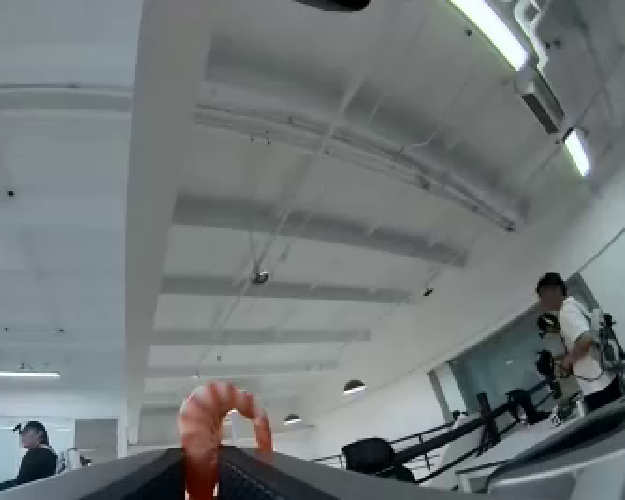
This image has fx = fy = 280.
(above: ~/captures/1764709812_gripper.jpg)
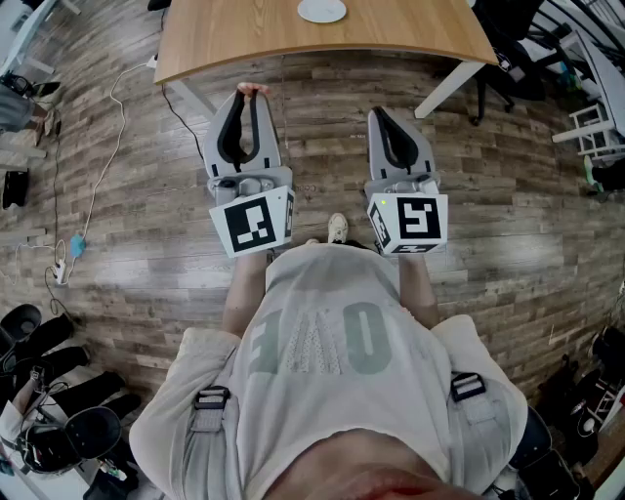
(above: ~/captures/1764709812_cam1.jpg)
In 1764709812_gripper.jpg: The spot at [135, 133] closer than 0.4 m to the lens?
nope
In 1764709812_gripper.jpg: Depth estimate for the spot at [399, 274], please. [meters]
Roughly 5.83 m.
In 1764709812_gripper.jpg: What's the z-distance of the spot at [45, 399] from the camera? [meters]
That's 3.42 m.
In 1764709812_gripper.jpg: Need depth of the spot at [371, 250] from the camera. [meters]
Roughly 4.52 m from the viewpoint.
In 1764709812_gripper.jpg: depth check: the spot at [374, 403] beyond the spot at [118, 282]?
yep
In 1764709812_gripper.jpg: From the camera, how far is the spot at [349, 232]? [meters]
That's 4.31 m.
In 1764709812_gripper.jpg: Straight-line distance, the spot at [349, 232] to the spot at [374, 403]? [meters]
Around 5.31 m.
